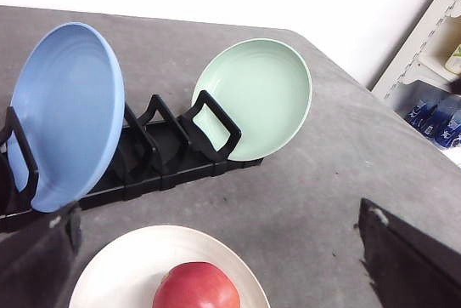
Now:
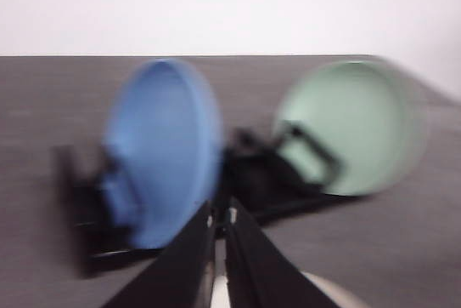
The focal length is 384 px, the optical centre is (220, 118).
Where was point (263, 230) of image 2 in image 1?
[168, 192]
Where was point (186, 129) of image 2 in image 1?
[94, 96]
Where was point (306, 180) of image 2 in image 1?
[212, 147]
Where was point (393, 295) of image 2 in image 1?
[276, 247]
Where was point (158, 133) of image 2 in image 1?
[66, 97]
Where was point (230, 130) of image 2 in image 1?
[144, 96]
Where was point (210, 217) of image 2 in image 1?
on the gripper
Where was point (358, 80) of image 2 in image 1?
[265, 57]
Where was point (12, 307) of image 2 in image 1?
out of view
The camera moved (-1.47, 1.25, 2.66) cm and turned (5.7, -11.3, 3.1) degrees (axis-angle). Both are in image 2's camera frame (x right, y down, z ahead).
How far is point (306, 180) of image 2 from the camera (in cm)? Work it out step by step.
Same point in image 1: (212, 147)
Lens distortion: small
With the camera's turn undone = (212, 147) rotated by (-5.7, 11.3, -3.1) degrees = (292, 185)
Shift in x = 292 - 306 = -14 px
Pixels from centre = 292 - 220 = 72 px
Depth = (focal length * move right - pixels from centre * move ahead) / shift = (384 * (-1.47) - 72 * 2.66) / (-14) = (-564.48 - 191.52) / (-14) = -756 / (-14) = 54.0 cm
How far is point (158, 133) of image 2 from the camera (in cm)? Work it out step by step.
Same point in image 1: (66, 97)
Lens distortion: small
With the camera's turn undone = (66, 97) rotated by (-5.7, 11.3, -3.1) degrees = (149, 141)
Shift in x = 149 - 158 = -9 px, too small to triangulate
Depth by eye ~ 44.6 cm
